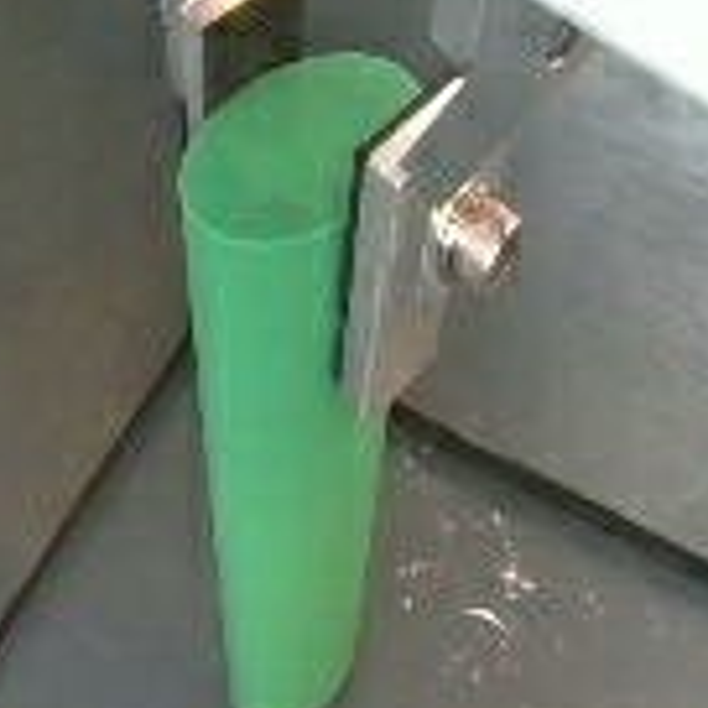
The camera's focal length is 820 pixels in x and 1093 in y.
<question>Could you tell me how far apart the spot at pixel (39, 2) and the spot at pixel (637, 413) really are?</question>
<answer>22.5 cm</answer>
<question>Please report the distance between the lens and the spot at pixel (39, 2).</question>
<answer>27.9 cm</answer>
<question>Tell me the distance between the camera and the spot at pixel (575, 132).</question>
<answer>28.0 cm</answer>
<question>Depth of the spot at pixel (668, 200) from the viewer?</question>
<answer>27.3 cm</answer>
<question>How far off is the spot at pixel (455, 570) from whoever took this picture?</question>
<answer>27.0 cm</answer>
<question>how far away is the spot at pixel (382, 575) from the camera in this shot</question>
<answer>26.7 cm</answer>
